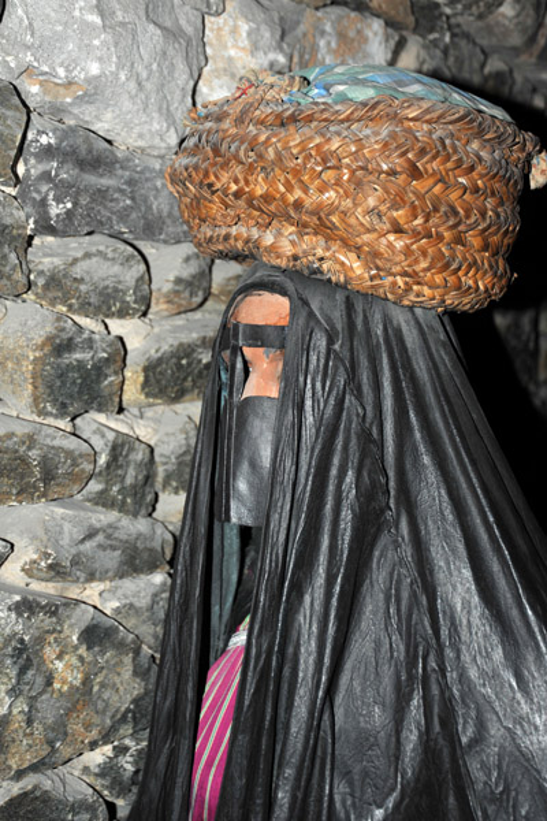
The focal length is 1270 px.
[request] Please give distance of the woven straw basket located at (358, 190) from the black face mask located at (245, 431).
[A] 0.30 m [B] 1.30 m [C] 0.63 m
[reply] A
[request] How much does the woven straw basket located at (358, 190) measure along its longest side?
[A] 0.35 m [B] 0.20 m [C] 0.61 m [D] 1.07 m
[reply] A
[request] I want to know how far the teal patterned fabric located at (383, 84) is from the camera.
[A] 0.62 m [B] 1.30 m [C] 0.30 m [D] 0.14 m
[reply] B
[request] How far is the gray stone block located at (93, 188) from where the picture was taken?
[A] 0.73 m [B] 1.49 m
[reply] B
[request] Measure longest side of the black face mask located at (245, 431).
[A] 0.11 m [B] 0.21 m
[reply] B
